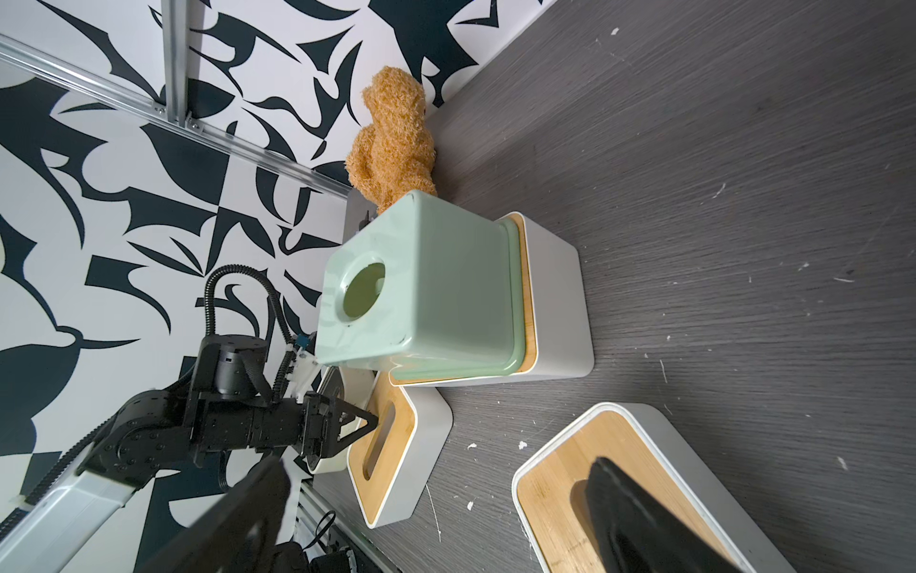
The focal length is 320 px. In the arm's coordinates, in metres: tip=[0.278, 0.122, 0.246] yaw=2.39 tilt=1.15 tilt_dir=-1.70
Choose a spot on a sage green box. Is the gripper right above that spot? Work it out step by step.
Sage green box: at (421, 313)
Going straight down, the gripper lands at: (704, 447)
Error right in the picture ≈ -0.076 m
Error up in the picture ≈ 0.073 m
Picture right, in the arm's axes = (cos(yaw), sin(yaw)) = (cos(2.39), sin(2.39)) = (-0.731, 0.683)
Picture up, in the arm's axes = (-sin(yaw), cos(yaw)) = (-0.683, -0.731)
Move = error right · picture right + error up · picture up = -0.076 · (-0.731, 0.683) + 0.073 · (-0.683, -0.731) = (0.006, -0.105) m
Target = tip + move = (0.278, 0.122) + (0.006, -0.105) = (0.284, 0.017) m
Distance to move = √(0.006² + (-0.105)²) = 0.105 m
Lined up (within 0.02 m)? 0.105 ≥ 0.02, so no
